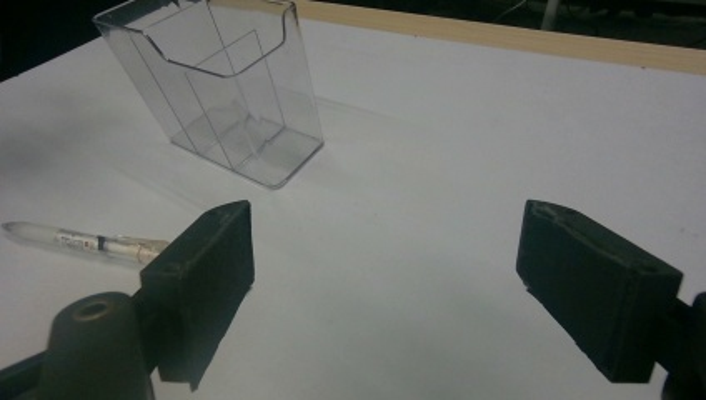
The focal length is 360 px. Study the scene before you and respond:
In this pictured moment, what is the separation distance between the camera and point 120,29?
21.5cm

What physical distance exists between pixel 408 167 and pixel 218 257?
0.643 ft

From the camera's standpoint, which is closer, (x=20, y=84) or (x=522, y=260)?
(x=522, y=260)

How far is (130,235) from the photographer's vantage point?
242 millimetres

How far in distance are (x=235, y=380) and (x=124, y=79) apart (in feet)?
1.259

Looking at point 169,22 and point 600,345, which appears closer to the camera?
point 600,345

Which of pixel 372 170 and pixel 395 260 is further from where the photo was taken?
pixel 372 170

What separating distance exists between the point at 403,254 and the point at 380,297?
0.098 ft

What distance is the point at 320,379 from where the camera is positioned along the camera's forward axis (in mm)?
167

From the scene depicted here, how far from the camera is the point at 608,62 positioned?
332 mm

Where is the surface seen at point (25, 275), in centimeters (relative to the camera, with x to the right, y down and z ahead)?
(-20.7, 4.8, 22.8)

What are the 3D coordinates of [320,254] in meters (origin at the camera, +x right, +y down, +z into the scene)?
(-0.019, 0.032, 0.214)

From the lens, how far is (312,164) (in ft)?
0.885

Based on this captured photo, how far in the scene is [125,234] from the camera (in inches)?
9.57

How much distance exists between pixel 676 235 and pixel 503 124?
0.127m

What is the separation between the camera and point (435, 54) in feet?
1.177

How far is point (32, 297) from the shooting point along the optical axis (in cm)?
21.6
